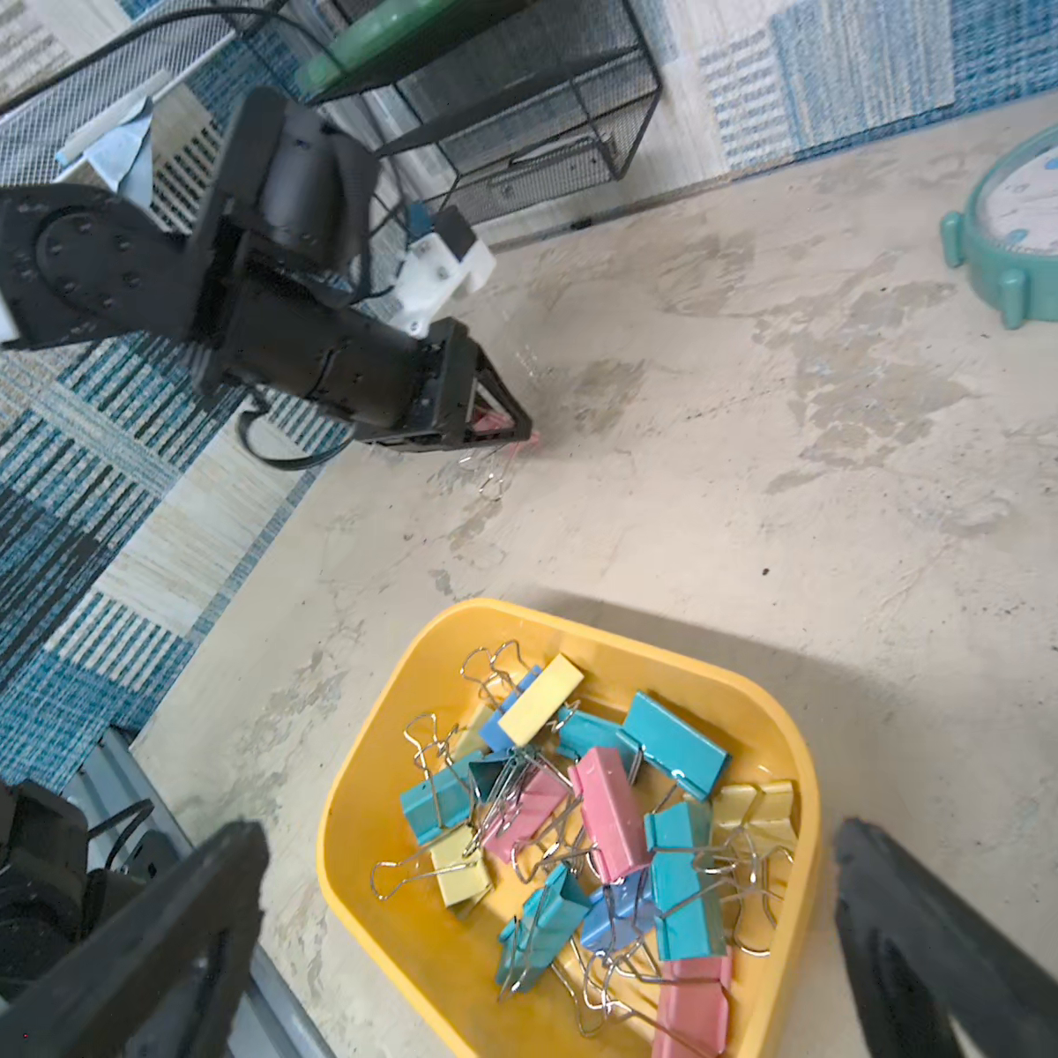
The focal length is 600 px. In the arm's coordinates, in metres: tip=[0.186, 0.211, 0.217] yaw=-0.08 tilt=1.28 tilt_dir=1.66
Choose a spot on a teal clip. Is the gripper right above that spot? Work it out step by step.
Teal clip: pixel (685, 755)
Spot straight below the gripper: (833, 1028)
Error right in the picture ≈ -0.033 m
Error up in the picture ≈ 0.096 m
Picture right, in the arm's axes = (cos(yaw), sin(yaw)) = (cos(-0.08), sin(-0.08)) = (0.997, -0.080)
Picture up, in the arm's axes = (-sin(yaw), cos(yaw)) = (0.080, 0.997)
Move = error right × picture right + error up × picture up = -0.033 × (0.997, -0.080) + 0.096 × (0.080, 0.997) = (-0.025, 0.098) m
Goal = tip + move = (0.186, 0.211) + (-0.025, 0.098) = (0.161, 0.309) m
Distance to move = √((-0.025)² + 0.098²) = 0.101 m
Lined up (within 0.02 m)? 0.101 ≥ 0.02, so no
